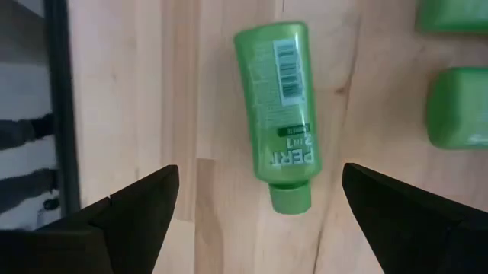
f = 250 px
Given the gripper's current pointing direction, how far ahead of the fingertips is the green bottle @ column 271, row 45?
2.7 centimeters
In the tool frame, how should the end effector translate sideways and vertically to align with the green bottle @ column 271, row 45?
0.3 centimeters right and 5.4 centimeters up
